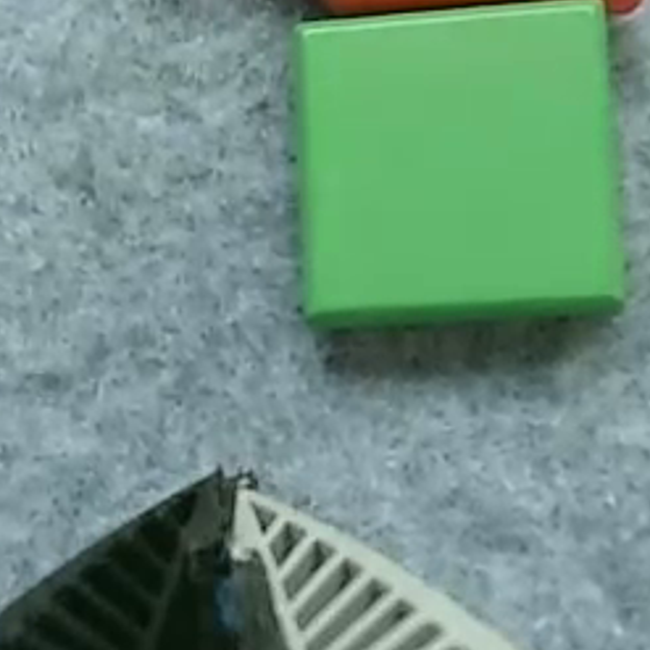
grip width for the green square near <459, 146>	0.034 m
